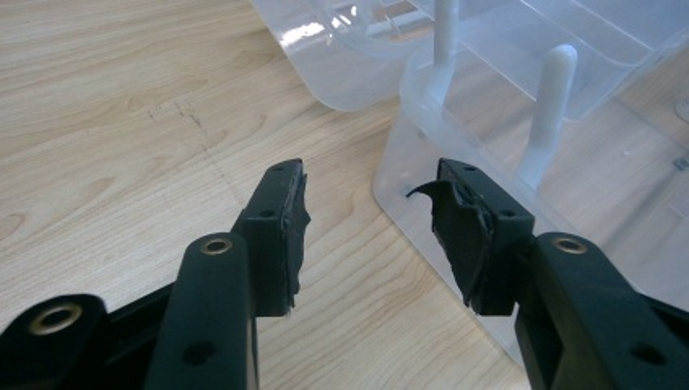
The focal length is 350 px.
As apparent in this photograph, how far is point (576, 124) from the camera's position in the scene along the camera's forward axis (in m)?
0.34

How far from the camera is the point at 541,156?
0.15 metres

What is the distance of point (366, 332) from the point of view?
8.13 inches

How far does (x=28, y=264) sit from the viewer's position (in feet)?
0.65

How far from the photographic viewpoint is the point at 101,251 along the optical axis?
20.8 cm

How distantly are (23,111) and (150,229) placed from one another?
13.9cm

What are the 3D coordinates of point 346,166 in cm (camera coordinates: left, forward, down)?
(-0.2, 26.9, -2.2)

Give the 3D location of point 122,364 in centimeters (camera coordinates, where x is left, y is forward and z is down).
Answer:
(3.8, 6.1, 2.9)

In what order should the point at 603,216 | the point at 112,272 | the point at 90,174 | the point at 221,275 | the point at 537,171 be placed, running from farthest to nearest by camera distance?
the point at 603,216
the point at 90,174
the point at 112,272
the point at 537,171
the point at 221,275

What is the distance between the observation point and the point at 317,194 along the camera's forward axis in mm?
252

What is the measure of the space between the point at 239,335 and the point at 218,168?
21.4 cm

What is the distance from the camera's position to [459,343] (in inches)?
8.32

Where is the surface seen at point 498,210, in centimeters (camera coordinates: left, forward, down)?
(-3.6, 8.2, 0.4)

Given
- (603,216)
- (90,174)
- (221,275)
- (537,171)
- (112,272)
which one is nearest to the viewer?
(221,275)

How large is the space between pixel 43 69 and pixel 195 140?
13.8 cm

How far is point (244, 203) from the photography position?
0.782ft

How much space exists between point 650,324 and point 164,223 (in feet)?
0.77

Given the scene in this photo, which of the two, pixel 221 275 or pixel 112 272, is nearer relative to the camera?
pixel 221 275

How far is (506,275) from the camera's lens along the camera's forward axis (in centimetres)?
8.3

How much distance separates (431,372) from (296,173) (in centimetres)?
15.7

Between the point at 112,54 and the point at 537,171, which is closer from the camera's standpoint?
the point at 537,171

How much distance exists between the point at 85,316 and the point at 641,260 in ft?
1.11

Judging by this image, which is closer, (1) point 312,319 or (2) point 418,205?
(1) point 312,319
